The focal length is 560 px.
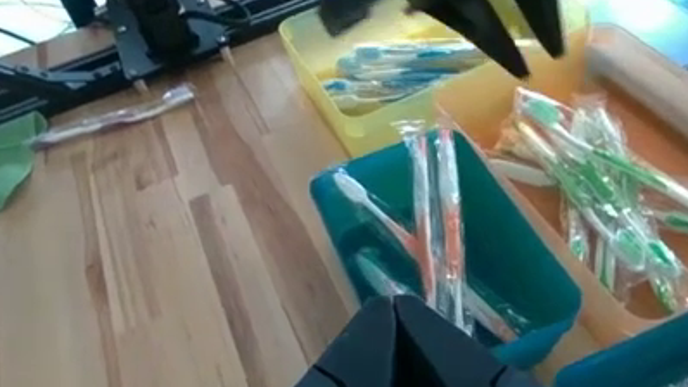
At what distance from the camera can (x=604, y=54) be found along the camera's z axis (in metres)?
0.513

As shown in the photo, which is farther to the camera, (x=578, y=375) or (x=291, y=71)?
(x=291, y=71)

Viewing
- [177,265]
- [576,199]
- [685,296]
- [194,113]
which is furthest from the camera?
[194,113]

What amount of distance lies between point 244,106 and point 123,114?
0.138 meters

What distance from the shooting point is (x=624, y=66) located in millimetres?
499

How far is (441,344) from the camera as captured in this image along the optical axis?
0.262 ft

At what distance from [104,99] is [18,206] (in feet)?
0.541

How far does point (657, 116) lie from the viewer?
484 mm

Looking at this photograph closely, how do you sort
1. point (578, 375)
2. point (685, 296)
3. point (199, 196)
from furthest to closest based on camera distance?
point (199, 196), point (685, 296), point (578, 375)

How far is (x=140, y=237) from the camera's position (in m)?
0.506

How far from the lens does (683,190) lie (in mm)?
421

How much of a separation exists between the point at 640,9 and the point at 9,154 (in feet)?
6.955

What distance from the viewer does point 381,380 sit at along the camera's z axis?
0.069m

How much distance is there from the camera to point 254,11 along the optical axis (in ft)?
2.377

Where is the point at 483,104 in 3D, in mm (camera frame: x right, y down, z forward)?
(123, -79, 500)

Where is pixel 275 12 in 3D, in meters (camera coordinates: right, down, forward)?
(-0.084, -0.221, 0.698)

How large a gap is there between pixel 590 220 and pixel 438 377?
1.272ft

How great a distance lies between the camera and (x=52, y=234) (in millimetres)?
527

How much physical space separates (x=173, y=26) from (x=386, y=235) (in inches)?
15.60

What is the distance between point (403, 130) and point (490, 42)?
0.118m

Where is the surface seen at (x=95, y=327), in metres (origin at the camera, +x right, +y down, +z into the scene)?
(-0.201, 0.109, 0.449)

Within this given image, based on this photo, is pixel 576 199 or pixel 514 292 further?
pixel 576 199
